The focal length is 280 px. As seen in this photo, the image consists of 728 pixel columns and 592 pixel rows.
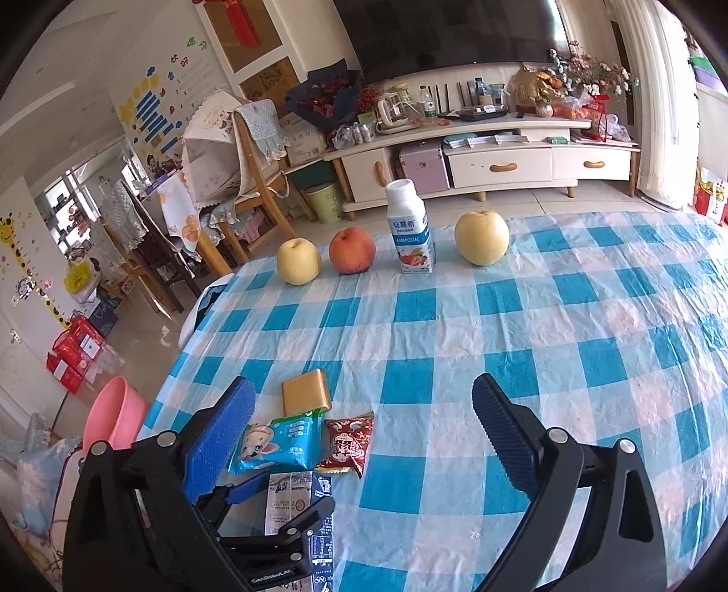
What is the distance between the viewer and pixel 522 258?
1.194ft

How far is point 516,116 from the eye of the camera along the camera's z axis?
104.2 centimetres

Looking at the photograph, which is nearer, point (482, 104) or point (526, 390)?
point (526, 390)

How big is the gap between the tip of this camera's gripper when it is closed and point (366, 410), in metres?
0.174

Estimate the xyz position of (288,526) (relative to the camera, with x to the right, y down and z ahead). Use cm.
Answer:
(-5.5, 15.8, 14.4)

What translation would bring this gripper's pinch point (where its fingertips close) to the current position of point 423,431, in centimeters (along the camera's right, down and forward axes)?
(5.5, 8.9, 11.7)

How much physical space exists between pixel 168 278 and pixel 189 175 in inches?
30.11

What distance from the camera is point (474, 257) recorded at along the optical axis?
1.209 feet

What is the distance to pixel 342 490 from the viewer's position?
0.735 ft

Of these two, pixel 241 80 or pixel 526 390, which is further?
pixel 241 80

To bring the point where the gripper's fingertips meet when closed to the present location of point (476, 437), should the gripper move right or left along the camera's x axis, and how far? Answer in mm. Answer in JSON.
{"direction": "right", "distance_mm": 101}

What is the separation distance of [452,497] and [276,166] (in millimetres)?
1822

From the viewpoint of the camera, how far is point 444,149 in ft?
4.013

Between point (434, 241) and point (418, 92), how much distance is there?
1.338 m

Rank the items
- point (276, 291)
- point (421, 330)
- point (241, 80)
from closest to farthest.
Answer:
1. point (421, 330)
2. point (276, 291)
3. point (241, 80)

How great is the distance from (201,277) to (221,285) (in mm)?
1553

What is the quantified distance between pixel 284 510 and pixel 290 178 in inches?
68.61

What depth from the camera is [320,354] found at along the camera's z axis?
1.195 feet

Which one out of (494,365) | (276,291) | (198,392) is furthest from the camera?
(276,291)

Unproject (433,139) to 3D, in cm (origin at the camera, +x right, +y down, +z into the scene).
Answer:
(35.6, -85.7, 127.5)

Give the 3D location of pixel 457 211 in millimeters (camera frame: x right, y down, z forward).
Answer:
(481, -469, 1368)

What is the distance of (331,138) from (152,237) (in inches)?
44.56

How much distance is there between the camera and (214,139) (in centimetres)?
108.0

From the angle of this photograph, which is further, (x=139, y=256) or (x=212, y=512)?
(x=139, y=256)

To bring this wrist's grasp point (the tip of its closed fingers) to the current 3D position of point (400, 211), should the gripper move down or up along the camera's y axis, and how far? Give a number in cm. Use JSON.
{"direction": "up", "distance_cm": 15.4}

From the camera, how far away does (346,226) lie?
1632 millimetres

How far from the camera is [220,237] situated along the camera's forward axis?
1.571 m
